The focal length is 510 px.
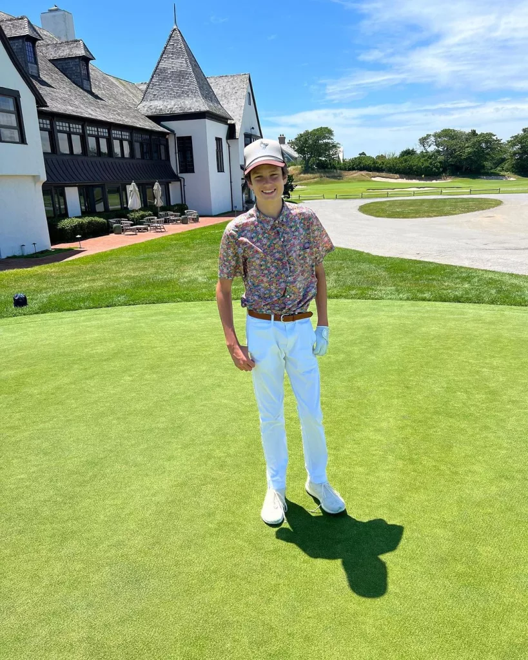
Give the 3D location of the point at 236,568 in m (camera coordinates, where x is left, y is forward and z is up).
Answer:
(0.15, 2.93, -1.36)

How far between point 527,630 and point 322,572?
1030mm

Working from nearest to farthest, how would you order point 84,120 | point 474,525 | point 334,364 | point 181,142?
1. point 474,525
2. point 334,364
3. point 84,120
4. point 181,142

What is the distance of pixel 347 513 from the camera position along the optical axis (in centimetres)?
344

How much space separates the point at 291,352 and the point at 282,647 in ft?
5.27

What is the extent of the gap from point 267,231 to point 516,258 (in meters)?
15.1

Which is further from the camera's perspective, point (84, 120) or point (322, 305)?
point (84, 120)

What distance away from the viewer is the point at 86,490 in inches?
148

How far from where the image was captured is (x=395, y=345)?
6.81 m

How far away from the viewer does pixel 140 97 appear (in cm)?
3866

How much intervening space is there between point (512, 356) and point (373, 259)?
10.00m

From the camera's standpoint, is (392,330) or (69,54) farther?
(69,54)

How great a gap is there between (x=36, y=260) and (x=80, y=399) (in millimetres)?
15613

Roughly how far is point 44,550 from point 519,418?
3964 mm

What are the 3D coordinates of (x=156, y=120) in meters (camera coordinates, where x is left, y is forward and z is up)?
(7.59, 36.25, 14.75)

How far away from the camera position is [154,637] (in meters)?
2.51

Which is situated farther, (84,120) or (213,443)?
(84,120)

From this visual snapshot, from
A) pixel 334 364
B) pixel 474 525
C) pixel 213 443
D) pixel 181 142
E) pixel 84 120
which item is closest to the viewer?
pixel 474 525

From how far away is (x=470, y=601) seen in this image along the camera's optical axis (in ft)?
8.68

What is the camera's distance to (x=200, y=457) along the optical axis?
411cm

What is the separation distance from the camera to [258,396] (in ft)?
11.3

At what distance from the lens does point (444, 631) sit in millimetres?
2471

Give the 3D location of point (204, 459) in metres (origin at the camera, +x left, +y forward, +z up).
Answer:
(0.47, 4.08, -1.03)
